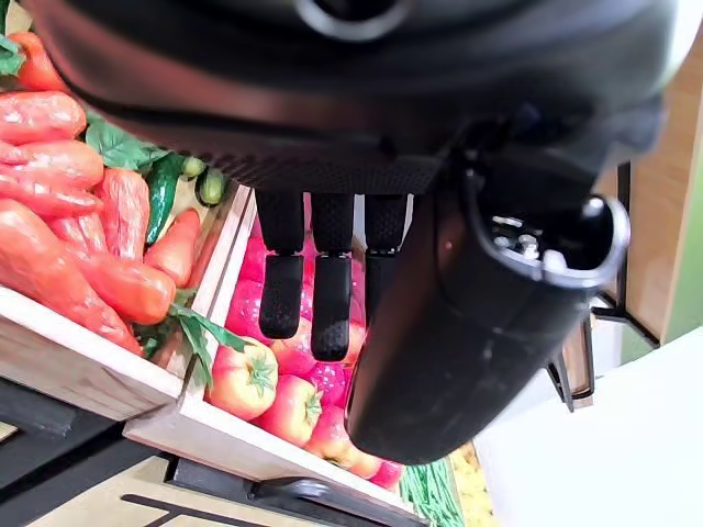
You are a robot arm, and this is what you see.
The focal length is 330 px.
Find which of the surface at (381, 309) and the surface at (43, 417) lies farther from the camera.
surface at (43, 417)

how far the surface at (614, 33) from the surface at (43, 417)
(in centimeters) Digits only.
33.1

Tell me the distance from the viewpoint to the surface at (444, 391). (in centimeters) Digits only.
6.5

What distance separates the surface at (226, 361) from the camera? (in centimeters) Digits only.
28.8

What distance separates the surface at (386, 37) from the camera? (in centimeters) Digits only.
4.0

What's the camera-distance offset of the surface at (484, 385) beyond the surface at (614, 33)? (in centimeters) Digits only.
2.4

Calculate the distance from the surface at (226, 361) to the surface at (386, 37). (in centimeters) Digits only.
29.6

